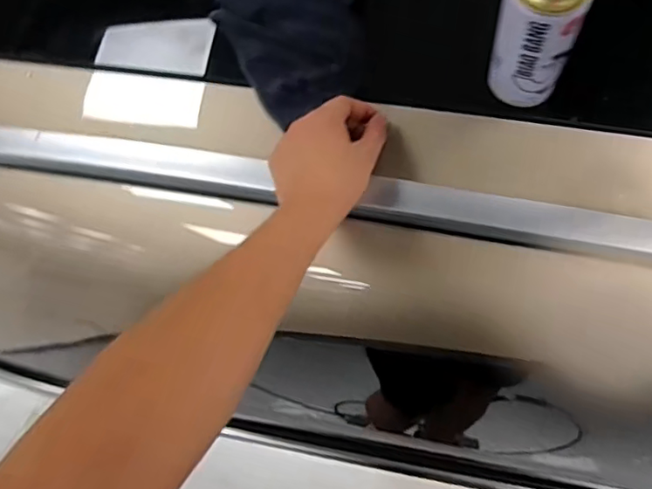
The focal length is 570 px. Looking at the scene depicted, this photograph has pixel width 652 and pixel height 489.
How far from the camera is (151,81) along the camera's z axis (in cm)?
162.7

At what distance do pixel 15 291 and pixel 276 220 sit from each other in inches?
62.17

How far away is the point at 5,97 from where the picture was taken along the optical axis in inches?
42.17

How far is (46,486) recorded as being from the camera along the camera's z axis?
317mm

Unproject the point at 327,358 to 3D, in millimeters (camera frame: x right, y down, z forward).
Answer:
(15, 260, 1422)

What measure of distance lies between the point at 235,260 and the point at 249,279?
0.069 ft

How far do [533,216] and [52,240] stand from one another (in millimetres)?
1588

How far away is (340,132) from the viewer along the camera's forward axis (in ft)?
1.635

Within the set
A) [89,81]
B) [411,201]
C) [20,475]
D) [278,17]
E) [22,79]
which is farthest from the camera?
[89,81]

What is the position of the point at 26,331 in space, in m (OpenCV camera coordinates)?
(-0.871, 0.235, 1.884)

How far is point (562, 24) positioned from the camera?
1.304 ft

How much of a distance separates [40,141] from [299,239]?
0.372 m

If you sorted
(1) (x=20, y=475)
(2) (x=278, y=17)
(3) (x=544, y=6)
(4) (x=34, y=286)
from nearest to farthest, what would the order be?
(1) (x=20, y=475)
(3) (x=544, y=6)
(2) (x=278, y=17)
(4) (x=34, y=286)

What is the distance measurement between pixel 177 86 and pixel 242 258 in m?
1.359

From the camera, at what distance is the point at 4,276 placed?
173.3 centimetres

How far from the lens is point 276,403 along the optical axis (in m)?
1.421

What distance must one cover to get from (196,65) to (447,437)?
1.210m

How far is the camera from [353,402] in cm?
144.3

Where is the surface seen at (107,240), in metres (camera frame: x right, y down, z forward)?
(-0.688, -0.032, 1.959)

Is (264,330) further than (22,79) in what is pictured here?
No

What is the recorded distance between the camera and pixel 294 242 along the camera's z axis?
1.426ft

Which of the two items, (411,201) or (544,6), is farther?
(411,201)

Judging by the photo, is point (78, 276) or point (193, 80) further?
point (78, 276)
